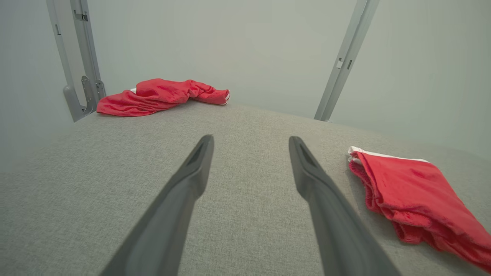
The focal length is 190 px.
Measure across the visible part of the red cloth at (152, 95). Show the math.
Actual size ≈ 26.0 cm
Endpoints: (98, 103), (214, 88)
Apparent size = sqrt((214 - 98)^2 + (103 - 88)^2) = 117 px
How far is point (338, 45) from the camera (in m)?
0.670
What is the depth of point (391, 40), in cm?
65.0
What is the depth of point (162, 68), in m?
0.764
